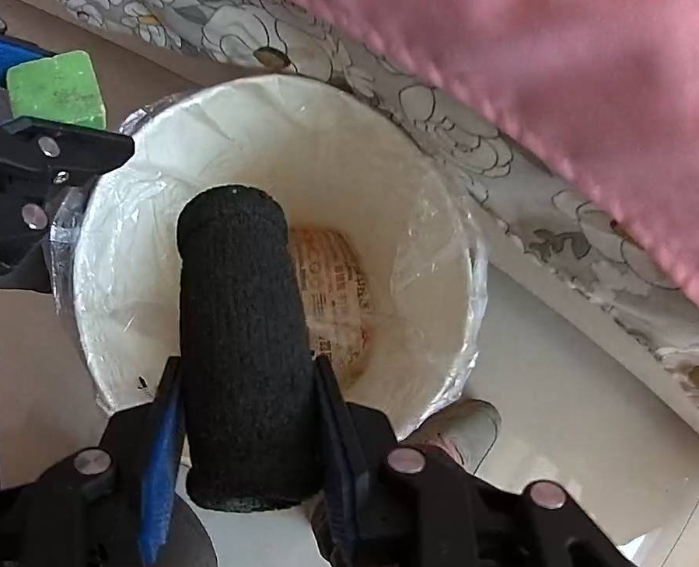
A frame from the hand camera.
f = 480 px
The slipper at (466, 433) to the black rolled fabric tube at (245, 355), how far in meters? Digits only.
0.443
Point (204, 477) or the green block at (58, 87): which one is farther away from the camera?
green block at (58, 87)
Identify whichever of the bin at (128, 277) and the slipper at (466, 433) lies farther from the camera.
slipper
